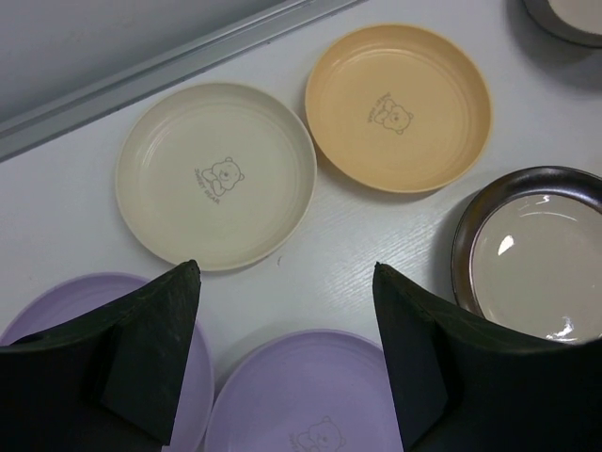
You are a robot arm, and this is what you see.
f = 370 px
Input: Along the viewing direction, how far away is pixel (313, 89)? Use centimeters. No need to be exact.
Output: The camera is 40 cm from pixel (313, 89).
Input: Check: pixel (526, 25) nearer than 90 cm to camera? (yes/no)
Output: Yes
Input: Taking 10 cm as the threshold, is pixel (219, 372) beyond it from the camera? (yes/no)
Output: Yes
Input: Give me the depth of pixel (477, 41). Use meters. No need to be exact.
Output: Close to 0.44 m.
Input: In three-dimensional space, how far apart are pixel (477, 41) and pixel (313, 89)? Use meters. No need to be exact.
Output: 0.22 m or so.
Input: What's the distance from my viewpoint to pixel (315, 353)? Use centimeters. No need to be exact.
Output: Pixel (315, 353) sits about 34 cm away.
